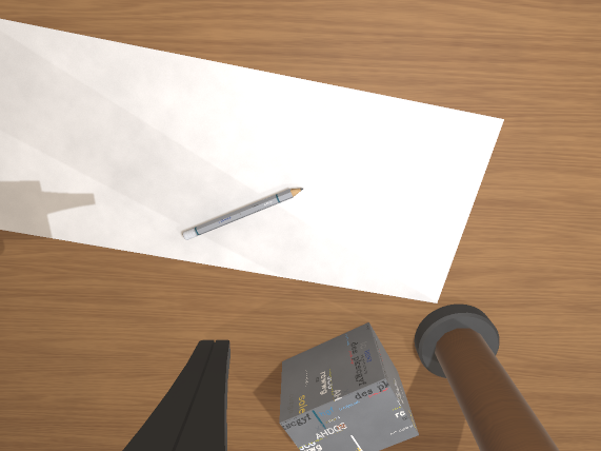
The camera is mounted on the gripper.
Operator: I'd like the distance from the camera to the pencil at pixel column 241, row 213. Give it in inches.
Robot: about 15.8 in
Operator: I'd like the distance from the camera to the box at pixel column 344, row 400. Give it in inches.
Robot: about 15.2 in
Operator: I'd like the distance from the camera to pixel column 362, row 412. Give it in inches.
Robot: about 15.4 in
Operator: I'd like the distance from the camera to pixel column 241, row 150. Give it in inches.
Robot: about 15.3 in
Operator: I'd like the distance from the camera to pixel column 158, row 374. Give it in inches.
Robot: about 19.2 in
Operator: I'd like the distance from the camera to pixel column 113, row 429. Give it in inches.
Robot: about 20.4 in
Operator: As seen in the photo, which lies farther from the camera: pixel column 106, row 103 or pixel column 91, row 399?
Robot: pixel column 91, row 399
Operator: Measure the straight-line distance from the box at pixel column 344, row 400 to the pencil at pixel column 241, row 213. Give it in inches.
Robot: about 8.2 in
